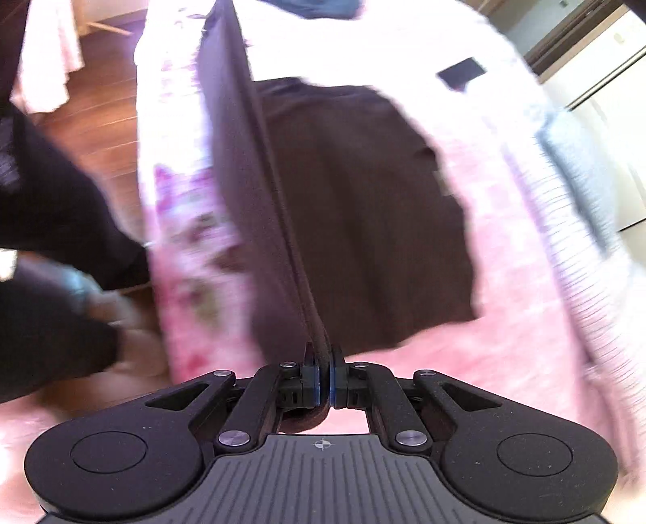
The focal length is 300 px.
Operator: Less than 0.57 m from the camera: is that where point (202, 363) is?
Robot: yes
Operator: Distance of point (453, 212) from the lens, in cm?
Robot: The depth is 43.7 cm.
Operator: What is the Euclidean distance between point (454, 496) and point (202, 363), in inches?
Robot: About 11.6 in.
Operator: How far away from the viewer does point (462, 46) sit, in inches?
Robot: Somewhere near 24.2 in.
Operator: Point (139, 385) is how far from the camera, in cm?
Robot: Somewhere near 69.6 cm.
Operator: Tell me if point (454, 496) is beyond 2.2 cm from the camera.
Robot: yes
